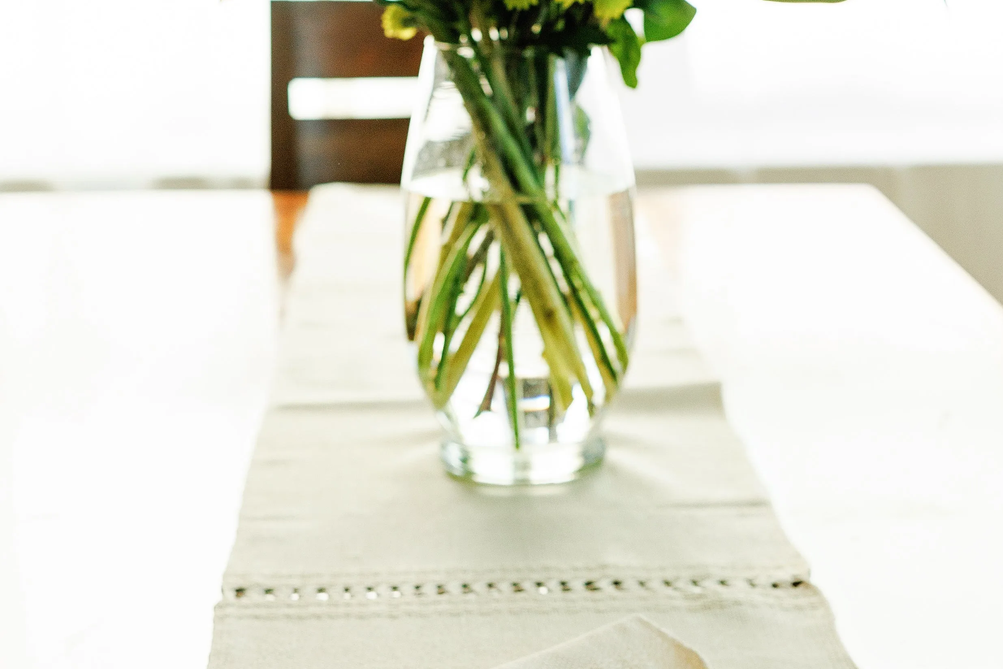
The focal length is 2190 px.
I'm wondering how far the chair backrest @ <335, 59> is from the table runner @ <471, 550>. approximately 1.1 m
The length of the vase base is what? approximately 0.1 m
Measured side to side, is the clear glass vase larger than 0.06 m? Answer yes or no. yes
What does the clear glass vase measure lengthwise? approximately 0.3 m
